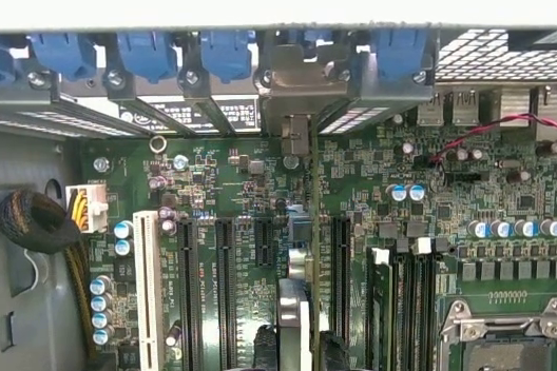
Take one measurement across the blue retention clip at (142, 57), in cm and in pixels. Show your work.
Real span ~ 1.3 cm
Opposite edges: (121, 57), (175, 57)
Apparent span = 175 - 121 = 54 px
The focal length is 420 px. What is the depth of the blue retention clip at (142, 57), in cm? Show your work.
Distance from the camera = focal length * real span / apparent span = 420 * 1.3 / 54 = 10.1 cm
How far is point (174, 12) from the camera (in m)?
0.071
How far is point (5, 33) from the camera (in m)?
0.072
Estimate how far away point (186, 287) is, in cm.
22.5
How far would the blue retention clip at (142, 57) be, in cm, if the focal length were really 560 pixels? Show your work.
Distance from the camera = focal length * real span / apparent span = 560 * 1.3 / 54 = 13.5 cm
